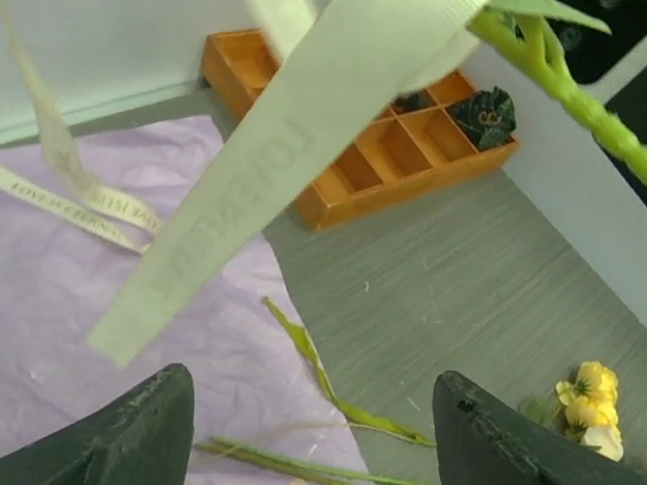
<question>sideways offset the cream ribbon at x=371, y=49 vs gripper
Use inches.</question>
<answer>Maybe 0.5 in to the right.</answer>
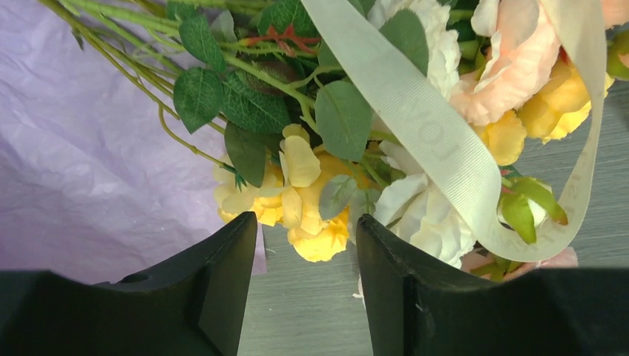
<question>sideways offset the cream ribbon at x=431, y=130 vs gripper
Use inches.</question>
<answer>Maybe 2.0 in to the right.</answer>
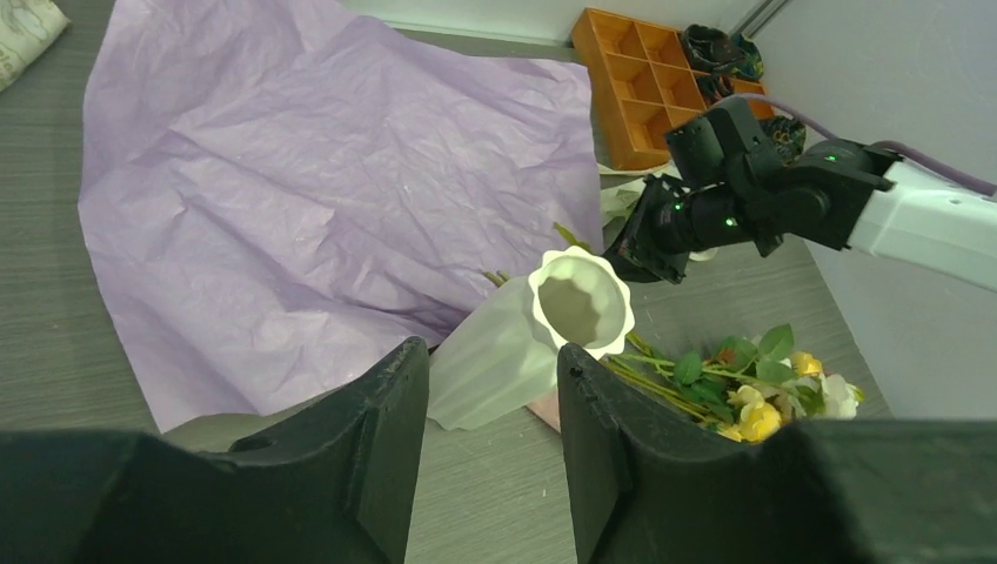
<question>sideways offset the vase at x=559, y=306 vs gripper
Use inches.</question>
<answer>Maybe 1.7 in to the right.</answer>
